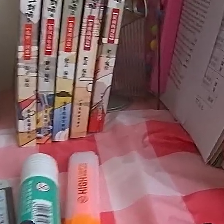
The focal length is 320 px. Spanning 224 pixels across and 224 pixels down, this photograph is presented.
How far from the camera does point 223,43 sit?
258 millimetres

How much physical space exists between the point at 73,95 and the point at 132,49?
0.096 meters

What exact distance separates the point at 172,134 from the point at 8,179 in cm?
15.6

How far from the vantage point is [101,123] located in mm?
310

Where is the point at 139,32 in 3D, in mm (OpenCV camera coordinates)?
(30, -89, 345)

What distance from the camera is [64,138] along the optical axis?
1.011ft

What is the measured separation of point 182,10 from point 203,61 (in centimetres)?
7.8

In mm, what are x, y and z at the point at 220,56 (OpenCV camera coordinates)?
(93, -50, 262)

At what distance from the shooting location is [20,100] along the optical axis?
28.1 centimetres

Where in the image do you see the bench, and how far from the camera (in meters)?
(155, 166), 0.252 meters

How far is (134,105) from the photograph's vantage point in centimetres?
35.0

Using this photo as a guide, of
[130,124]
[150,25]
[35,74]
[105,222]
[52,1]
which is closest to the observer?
[105,222]

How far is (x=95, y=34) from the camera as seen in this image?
0.888 feet

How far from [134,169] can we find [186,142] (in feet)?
0.224

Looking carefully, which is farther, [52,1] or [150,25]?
[150,25]

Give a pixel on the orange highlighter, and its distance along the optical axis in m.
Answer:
[82, 216], 0.200 m

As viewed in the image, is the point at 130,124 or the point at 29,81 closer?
the point at 29,81

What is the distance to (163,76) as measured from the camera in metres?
0.353

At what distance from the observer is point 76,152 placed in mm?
290
